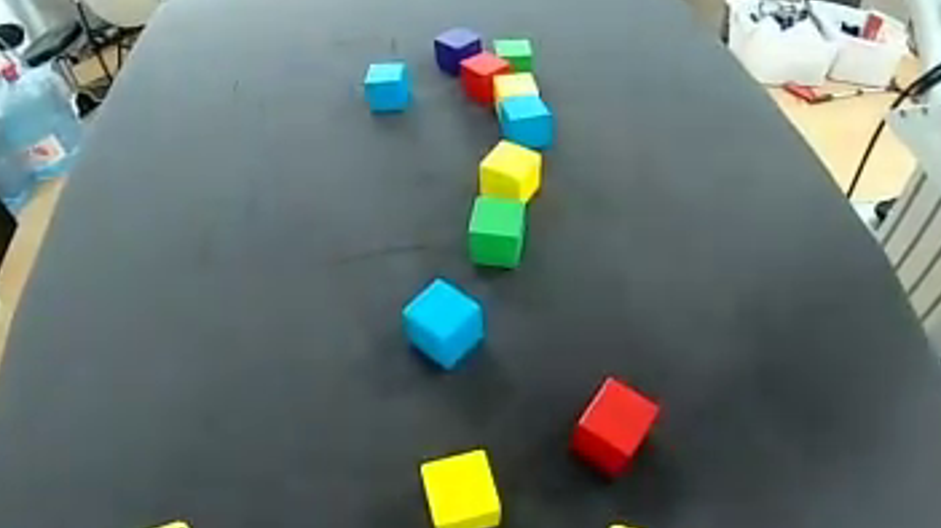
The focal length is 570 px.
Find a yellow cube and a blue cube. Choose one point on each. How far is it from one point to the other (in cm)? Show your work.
Yellow cube: at (462, 497), depth ≈ 24.1 cm
Blue cube: at (443, 317), depth ≈ 29.4 cm
Gap in the image plane ≈ 8.0 cm
Depth gap = 29.4 − 24.1 = 5.3 cm
Total distance = √(gap in the image plane² + depth gap²) = √(8.0² + 5.3²) = 9.6 cm
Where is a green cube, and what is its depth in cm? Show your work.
Pixel: (497, 221)
Opposite edges: (497, 199), (497, 266)
Size in the image = 266 − 199 = 67 px
Real size ≈ 4.0 cm
Distance from the camera = focal length × real size / size in the image = 570 × 4.0 / 67 = 34.0 cm
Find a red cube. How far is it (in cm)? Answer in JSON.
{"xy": [617, 422], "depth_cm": 24.8}
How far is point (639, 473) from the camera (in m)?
0.260
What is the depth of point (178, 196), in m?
0.436
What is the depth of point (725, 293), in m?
0.306
